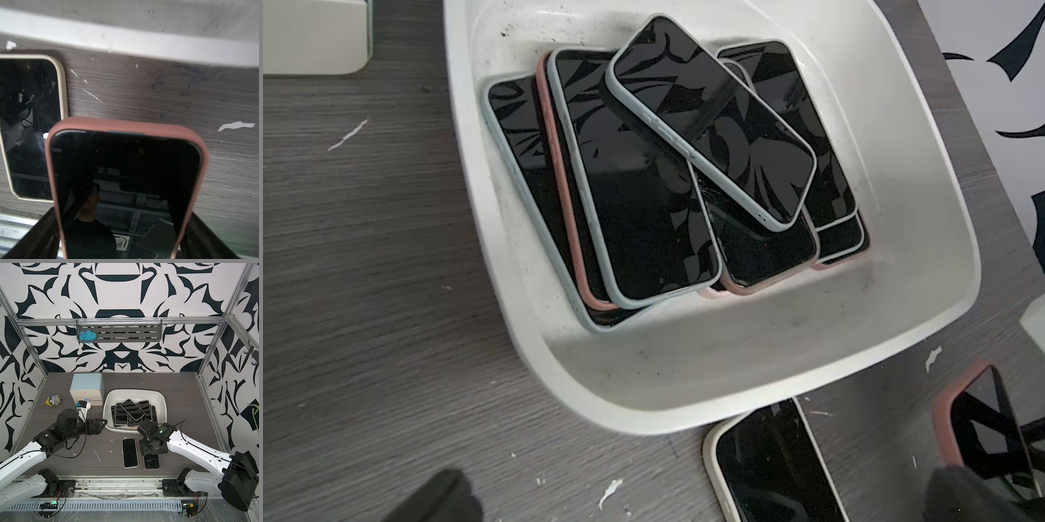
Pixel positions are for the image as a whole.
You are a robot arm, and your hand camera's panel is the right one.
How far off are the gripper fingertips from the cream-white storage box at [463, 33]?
19.2 cm
